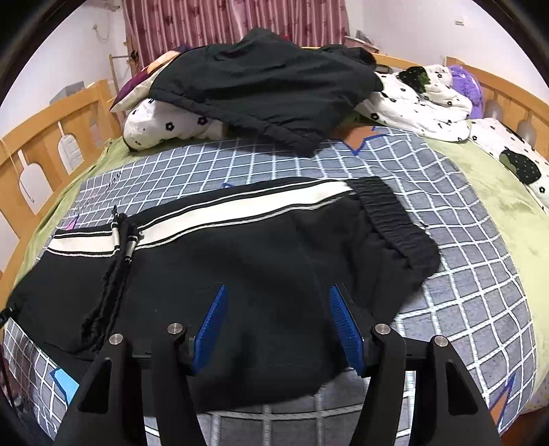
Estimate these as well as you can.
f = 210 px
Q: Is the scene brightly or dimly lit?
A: Brightly lit
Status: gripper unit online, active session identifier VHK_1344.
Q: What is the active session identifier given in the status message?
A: The active session identifier is VHK_1344.
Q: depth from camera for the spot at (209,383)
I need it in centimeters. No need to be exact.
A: 13 cm
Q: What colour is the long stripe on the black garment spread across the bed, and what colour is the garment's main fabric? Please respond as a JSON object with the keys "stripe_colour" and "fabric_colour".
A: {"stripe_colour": "white", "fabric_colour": "black"}
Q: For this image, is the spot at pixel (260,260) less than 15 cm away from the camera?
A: No
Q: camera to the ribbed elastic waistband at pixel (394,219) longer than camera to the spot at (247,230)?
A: No
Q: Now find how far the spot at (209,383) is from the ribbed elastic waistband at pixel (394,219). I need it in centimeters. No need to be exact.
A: 22 cm
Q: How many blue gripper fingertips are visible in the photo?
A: There are two blue gripper fingertips visible.
